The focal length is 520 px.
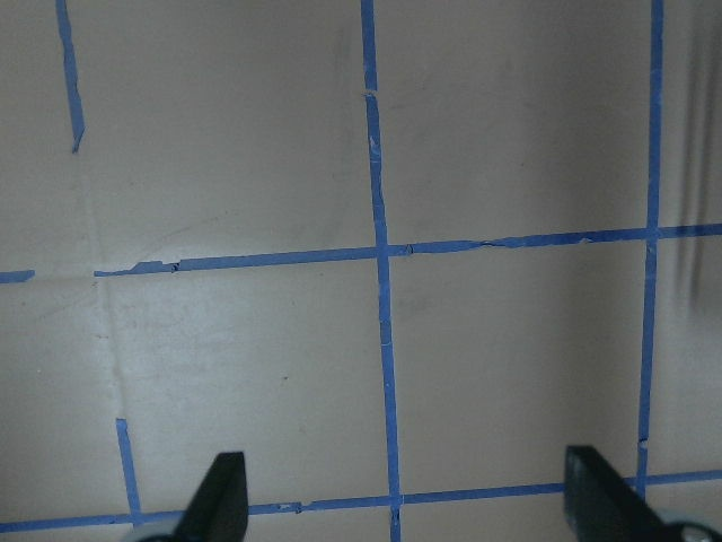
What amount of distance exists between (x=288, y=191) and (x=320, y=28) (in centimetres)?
13.2

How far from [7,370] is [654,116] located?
1.978 feet

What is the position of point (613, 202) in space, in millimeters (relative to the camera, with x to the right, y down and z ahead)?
(211, -56, 448)

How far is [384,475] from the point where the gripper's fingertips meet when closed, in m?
0.356

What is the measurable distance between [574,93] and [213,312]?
35.8 centimetres

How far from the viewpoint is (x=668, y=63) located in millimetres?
428

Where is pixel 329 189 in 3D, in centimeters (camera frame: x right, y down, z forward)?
(-3.2, -6.6, 44.0)

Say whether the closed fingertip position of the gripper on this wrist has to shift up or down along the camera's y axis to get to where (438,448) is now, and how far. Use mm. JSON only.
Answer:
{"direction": "down", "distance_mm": 109}

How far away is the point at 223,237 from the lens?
445 millimetres

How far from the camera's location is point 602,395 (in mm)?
481

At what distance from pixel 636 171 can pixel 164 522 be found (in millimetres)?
534

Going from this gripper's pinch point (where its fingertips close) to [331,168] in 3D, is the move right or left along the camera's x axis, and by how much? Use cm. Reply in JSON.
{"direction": "left", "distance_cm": 4.1}

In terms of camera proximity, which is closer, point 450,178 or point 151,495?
point 450,178

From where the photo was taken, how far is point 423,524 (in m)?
0.500

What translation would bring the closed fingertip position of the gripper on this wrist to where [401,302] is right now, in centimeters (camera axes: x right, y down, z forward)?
(1.9, -3.0, 30.0)

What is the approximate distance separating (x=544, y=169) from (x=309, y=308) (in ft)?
0.767

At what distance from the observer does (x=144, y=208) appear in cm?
43.9

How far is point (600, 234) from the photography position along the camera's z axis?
45.3 centimetres

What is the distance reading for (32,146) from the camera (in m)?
0.427

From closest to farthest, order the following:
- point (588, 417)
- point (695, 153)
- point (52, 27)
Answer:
point (52, 27) < point (695, 153) < point (588, 417)

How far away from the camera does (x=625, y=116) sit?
1.428ft

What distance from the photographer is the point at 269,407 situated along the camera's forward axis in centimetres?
47.4

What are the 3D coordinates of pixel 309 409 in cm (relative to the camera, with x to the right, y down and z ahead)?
(-5.3, 12.9, 47.5)

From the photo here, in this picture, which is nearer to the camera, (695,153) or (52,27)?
(52,27)

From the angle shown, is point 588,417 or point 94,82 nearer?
point 94,82

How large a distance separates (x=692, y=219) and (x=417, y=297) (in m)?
0.248

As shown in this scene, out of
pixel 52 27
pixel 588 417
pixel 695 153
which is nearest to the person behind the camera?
pixel 52 27
